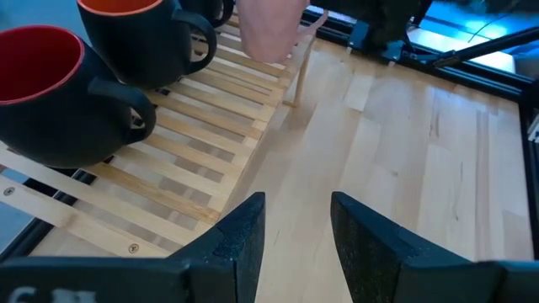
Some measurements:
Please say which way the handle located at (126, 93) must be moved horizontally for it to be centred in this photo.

Right

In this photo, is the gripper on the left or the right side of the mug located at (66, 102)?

Right

